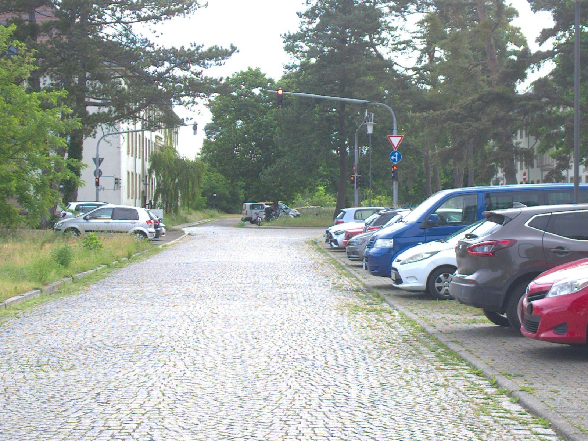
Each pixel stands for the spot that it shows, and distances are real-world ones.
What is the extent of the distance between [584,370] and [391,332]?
4.12 meters

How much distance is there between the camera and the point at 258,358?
1259 centimetres

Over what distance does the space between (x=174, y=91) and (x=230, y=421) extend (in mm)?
55302

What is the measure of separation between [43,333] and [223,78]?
2037 inches

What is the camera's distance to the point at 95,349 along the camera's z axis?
1332 centimetres

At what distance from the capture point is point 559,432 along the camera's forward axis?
29.8 feet

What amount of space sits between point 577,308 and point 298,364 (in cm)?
283

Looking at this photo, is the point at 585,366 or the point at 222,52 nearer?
the point at 585,366

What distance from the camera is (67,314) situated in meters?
18.0

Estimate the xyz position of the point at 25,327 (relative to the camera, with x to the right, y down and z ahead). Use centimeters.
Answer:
(-345, 136, 1615)

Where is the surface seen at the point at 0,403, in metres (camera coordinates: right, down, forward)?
(-2.28, 1.41, 9.76)

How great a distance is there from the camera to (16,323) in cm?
1687

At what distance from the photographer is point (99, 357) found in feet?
41.4

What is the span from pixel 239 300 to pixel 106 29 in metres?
52.3

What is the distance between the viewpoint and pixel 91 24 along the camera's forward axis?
2581 inches

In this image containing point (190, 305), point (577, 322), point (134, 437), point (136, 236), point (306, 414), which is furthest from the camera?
point (136, 236)

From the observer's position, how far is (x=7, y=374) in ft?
38.0

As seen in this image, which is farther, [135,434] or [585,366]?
[585,366]

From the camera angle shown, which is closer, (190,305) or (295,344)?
(295,344)

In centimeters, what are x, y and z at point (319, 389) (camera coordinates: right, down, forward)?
(21, 140, 1051)

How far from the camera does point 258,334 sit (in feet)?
48.5

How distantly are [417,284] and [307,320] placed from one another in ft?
17.2

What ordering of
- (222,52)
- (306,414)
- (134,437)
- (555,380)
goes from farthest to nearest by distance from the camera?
1. (222,52)
2. (555,380)
3. (306,414)
4. (134,437)
